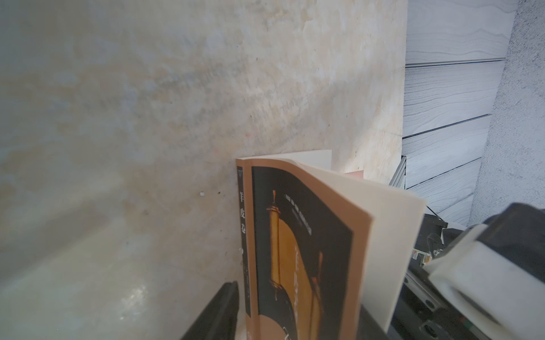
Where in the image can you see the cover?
(294,250)

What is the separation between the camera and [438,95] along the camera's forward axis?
604 millimetres

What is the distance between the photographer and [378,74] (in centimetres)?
39.2

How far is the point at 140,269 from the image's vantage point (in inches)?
4.66

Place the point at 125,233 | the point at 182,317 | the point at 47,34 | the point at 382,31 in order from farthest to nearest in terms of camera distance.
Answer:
the point at 382,31, the point at 182,317, the point at 125,233, the point at 47,34

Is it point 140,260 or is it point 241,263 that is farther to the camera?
point 241,263

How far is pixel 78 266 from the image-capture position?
9.7 centimetres

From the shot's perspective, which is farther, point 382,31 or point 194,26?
point 382,31

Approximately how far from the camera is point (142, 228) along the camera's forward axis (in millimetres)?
117

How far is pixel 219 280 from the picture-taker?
0.16 meters

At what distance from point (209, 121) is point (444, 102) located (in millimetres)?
781

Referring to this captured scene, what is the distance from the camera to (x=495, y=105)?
1.943ft

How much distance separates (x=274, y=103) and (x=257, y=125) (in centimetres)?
3.2

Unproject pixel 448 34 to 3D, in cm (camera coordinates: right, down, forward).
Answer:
(47.2, -35.9, 51.7)

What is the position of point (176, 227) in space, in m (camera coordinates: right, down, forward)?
(-0.068, 0.034, 0.131)

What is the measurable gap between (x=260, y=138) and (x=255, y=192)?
5.2 centimetres

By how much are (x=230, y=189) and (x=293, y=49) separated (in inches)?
5.86

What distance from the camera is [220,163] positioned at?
150 millimetres
